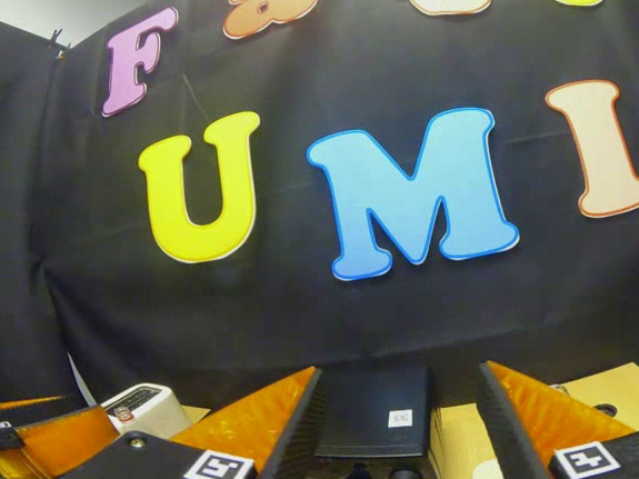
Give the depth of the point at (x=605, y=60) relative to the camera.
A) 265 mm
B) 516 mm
B) 516 mm
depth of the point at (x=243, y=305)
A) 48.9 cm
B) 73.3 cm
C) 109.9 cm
B) 73.3 cm
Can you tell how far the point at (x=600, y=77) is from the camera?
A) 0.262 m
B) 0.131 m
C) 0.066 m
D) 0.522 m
D) 0.522 m
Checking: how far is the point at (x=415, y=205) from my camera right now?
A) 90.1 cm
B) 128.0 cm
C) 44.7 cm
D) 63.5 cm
D) 63.5 cm
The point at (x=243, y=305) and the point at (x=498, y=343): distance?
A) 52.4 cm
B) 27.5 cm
A) 52.4 cm
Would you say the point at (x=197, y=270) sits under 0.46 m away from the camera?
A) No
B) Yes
A) No
